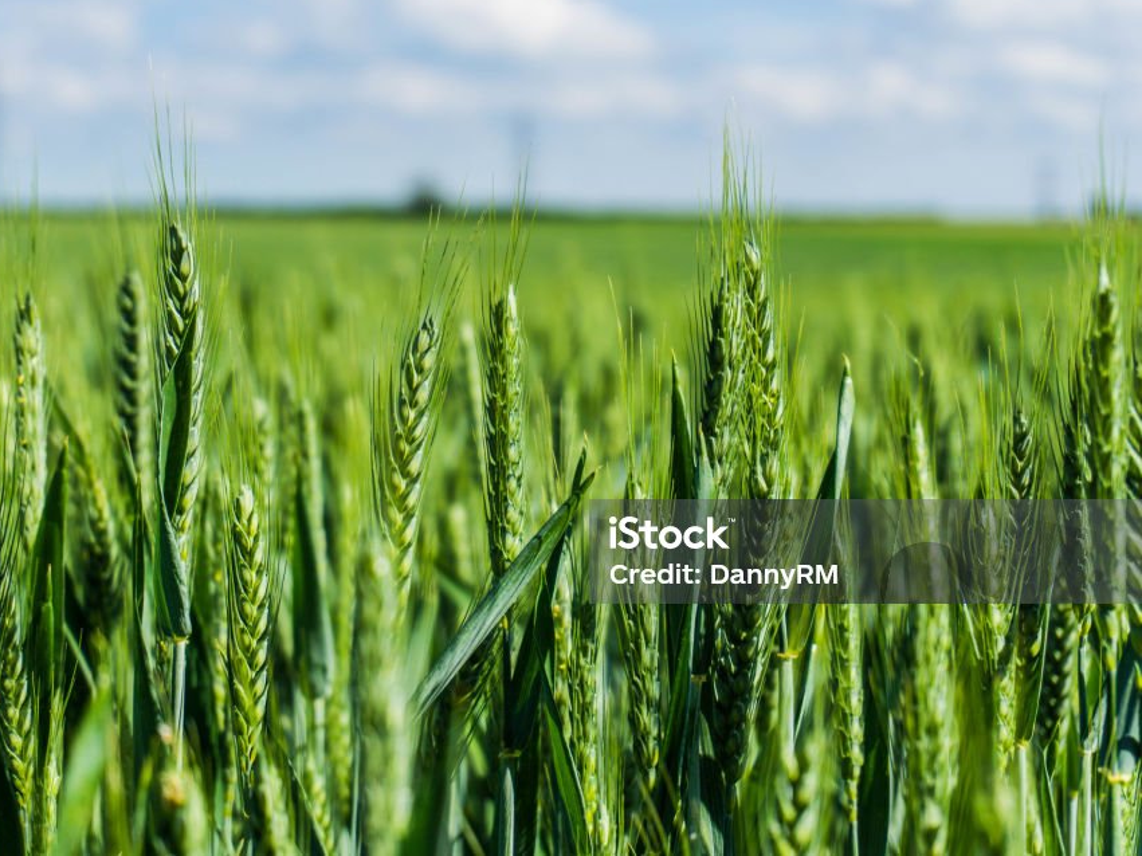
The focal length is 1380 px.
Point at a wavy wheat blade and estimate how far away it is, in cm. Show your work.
Pixel: (501, 595)
Opposite edges: (418, 714), (591, 474)
Size in the image = √((591 - 418)² + (714 - 474)²) = 296 px
Physical size ≈ 10.5 cm
Distance = focal length · physical size / size in the image = 1380 · 10.5 / 296 = 49.0 cm
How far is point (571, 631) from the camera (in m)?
0.496
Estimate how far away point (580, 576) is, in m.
0.499
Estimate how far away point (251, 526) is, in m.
0.493
